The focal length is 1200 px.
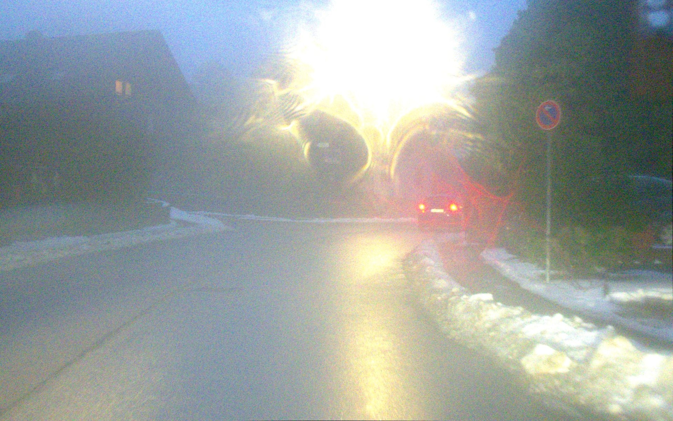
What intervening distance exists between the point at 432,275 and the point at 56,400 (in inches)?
423

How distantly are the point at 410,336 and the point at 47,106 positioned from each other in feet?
80.2

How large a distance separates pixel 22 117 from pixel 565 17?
15969 millimetres

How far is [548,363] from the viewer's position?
942 cm

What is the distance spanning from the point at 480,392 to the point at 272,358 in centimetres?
220

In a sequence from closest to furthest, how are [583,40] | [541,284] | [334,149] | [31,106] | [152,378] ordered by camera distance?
[152,378]
[541,284]
[583,40]
[31,106]
[334,149]

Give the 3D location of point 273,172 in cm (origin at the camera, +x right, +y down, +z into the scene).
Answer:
(-280, -155, 5584)

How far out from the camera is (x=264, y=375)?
9776 mm

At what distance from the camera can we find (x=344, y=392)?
9001 mm

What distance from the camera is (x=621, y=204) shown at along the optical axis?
690 inches

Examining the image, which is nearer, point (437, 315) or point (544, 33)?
point (437, 315)

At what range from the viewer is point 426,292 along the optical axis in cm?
1732

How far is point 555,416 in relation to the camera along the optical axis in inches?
329

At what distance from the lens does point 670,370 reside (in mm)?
8514

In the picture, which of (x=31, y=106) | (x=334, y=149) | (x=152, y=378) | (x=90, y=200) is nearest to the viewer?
(x=152, y=378)

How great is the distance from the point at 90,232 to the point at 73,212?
1.03m

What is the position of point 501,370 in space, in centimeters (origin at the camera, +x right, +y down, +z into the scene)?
(145, 142, 1042)

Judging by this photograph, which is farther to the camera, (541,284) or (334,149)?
(334,149)

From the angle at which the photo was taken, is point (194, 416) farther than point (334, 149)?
No

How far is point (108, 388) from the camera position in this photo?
9.01 m

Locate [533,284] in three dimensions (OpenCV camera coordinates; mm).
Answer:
(2881, 1128, 17391)

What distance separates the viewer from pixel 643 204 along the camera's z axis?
17803 millimetres

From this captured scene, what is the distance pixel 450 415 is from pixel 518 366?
2.24 metres
